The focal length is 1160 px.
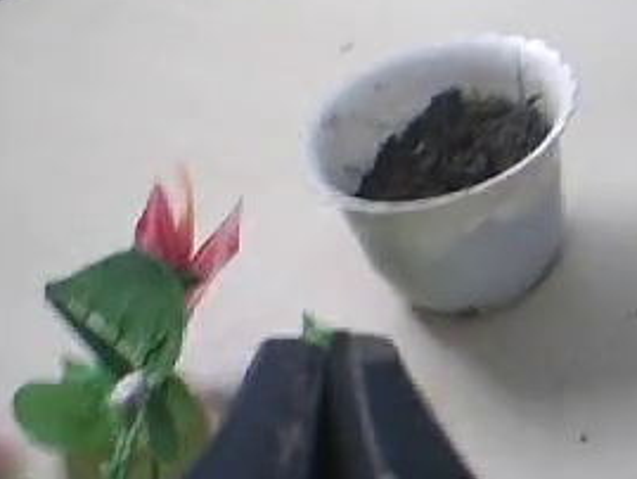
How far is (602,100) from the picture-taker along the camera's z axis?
62.1 centimetres

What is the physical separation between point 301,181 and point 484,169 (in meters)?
0.167

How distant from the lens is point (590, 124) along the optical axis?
0.608 m

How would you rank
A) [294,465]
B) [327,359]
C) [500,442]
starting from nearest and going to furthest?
[294,465], [327,359], [500,442]

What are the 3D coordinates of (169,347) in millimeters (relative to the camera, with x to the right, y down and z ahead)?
(-56, 40, 444)

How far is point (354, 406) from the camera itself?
0.101m

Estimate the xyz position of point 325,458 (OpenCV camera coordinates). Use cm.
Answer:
(0.1, 1.8, 9.8)

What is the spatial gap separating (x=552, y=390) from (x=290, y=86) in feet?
1.061

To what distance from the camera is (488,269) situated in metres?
0.495

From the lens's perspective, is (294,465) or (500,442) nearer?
(294,465)

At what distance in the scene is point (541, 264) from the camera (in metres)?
0.515

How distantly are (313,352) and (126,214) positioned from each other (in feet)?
1.921

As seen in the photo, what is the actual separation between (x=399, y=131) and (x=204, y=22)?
1.126ft

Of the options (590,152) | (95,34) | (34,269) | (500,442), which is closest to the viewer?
(500,442)

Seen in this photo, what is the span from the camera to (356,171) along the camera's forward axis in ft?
1.765

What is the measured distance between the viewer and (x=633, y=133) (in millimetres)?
592

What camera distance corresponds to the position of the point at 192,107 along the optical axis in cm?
75.8

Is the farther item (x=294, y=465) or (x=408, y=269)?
(x=408, y=269)

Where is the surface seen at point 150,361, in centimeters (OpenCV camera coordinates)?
(-6.3, 4.5, 44.6)

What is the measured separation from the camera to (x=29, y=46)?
921 mm

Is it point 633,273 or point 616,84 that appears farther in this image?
point 616,84

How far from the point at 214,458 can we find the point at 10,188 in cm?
68.8

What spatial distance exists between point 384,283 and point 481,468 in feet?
0.406
